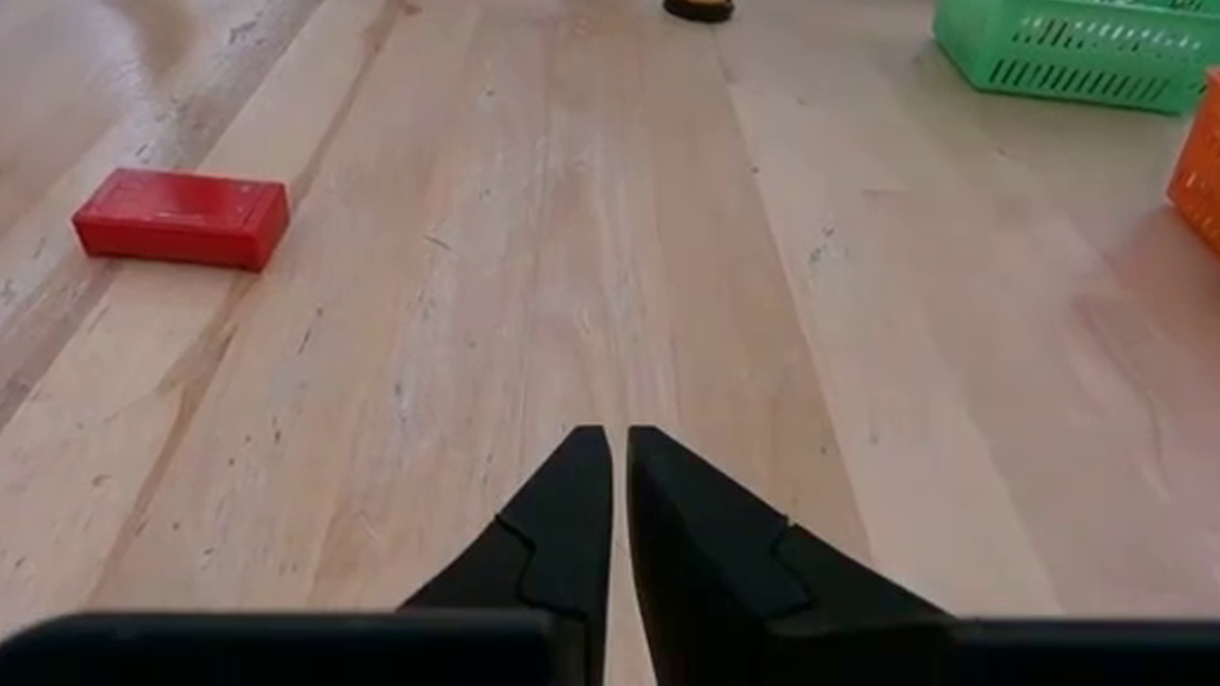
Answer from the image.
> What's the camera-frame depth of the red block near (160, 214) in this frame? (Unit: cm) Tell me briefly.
26.0 centimeters.
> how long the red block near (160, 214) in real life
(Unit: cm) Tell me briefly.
It measures roughly 6.6 centimeters.
